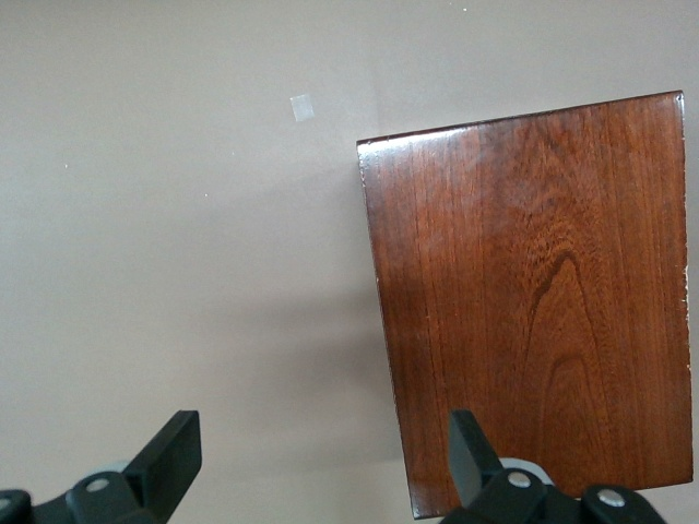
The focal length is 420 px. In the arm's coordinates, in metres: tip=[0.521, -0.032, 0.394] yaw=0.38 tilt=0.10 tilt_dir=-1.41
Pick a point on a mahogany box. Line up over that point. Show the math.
Mahogany box: pixel (535, 295)
Spot straight below the gripper: (351, 257)
Offset right in the picture: about 0.157 m
Offset up in the picture: about 0.000 m
Picture right, in the arm's axes = (cos(yaw), sin(yaw)) = (cos(0.38), sin(0.38)) = (0.929, 0.371)
Picture up, in the arm's axes = (-sin(yaw), cos(yaw)) = (-0.371, 0.929)
Move = offset right * picture right + offset up * picture up = 0.157 * (0.929, 0.371) + 0.000 * (-0.371, 0.929) = (0.146, 0.058) m
Goal = tip + move = (0.521, -0.032) + (0.146, 0.058) = (0.667, 0.026) m
Length of the move = sqrt(0.146^2 + 0.058^2) = 0.157 m
Already lined up (within 0.02 m)? 0.157 >= 0.02, so no
